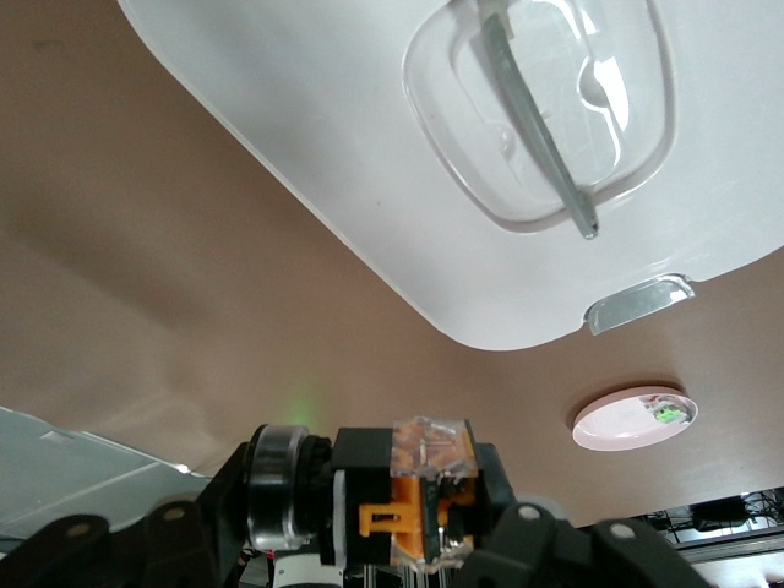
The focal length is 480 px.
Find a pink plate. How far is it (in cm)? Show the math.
Location: (635, 417)
Edge pixels: (574, 430), (696, 405)
Span in pixels = √((696 − 574)² + (430 − 405)²) = 125 px
True span ≈ 17.3 cm
Depth = focal length × true span / span in pixels = 480 × 17.3 / 125 = 66.4 cm
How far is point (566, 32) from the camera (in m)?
0.180
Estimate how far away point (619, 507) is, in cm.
104.9
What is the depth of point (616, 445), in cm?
76.7
